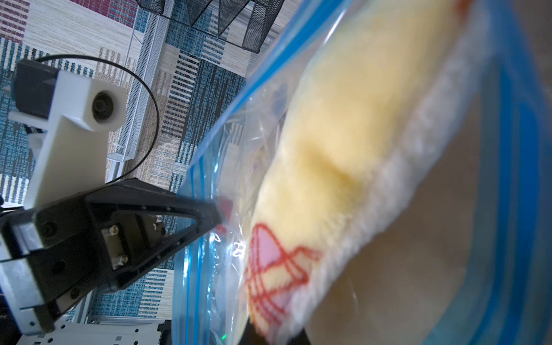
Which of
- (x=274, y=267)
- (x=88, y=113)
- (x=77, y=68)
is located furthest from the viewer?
(x=77, y=68)

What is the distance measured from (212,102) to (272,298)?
25.85 inches

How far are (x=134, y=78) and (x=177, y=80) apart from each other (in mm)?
112

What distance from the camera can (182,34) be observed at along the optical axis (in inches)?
23.25

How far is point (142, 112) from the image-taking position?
1.864ft

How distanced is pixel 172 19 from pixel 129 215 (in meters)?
0.616

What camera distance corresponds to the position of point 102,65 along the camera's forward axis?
55.1 centimetres

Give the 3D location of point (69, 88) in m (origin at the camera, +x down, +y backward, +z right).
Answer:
(-0.050, -0.127, -0.133)

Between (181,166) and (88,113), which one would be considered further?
(181,166)

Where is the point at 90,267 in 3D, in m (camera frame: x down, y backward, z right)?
(0.062, -0.133, -0.125)

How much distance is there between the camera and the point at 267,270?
0.268 ft

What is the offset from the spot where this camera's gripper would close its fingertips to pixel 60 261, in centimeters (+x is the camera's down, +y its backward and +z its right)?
(0.1, -2.2, -12.9)

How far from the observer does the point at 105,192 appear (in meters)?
0.137

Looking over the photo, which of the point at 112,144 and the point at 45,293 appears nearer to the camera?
the point at 45,293

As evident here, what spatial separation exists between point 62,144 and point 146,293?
2.402 feet

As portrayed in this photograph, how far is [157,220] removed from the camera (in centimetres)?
18.1

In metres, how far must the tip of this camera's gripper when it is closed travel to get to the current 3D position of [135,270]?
0.111

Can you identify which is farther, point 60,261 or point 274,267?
point 60,261

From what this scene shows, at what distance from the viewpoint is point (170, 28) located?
581mm

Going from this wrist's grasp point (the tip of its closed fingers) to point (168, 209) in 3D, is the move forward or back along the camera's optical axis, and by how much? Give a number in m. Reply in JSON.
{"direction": "forward", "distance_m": 0.048}

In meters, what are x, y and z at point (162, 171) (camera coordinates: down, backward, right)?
(0.002, -0.635, -0.362)

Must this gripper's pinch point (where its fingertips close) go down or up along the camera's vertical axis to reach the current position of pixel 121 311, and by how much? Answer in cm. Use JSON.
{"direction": "down", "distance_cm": 39.7}

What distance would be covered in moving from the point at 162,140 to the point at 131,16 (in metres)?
0.331

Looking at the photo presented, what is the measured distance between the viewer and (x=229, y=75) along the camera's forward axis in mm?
645

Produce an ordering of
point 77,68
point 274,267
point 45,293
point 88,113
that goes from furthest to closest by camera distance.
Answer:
point 77,68, point 88,113, point 45,293, point 274,267

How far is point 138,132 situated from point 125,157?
0.078m

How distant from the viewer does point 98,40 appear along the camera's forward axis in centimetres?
54.0
